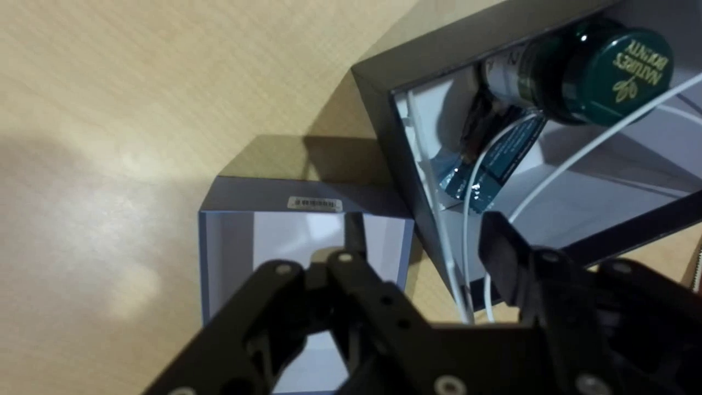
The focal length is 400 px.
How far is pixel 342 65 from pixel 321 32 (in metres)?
0.023

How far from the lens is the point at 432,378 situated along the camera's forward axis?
0.230 feet

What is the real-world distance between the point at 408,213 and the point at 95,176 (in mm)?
202

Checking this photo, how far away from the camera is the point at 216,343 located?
0.287 feet

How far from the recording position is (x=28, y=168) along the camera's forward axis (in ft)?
0.830

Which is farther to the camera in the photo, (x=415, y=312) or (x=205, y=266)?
(x=205, y=266)

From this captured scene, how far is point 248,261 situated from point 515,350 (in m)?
0.238

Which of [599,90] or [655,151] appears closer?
[599,90]

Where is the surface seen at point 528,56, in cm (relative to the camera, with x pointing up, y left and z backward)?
(7.1, -8.8, -20.1)

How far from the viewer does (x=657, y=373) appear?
0.356 ft

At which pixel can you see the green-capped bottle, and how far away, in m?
(617, 76), 0.165 m

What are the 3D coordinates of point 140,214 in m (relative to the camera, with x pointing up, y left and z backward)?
(-0.011, 0.146, -0.275)

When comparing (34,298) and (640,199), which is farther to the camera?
(34,298)

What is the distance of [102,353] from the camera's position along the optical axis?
1.036 ft

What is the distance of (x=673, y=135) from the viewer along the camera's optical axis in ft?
0.747

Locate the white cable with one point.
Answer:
(439,213)

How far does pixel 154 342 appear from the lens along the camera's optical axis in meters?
0.318

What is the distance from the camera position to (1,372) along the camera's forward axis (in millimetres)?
310

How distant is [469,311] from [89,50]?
25.5 centimetres
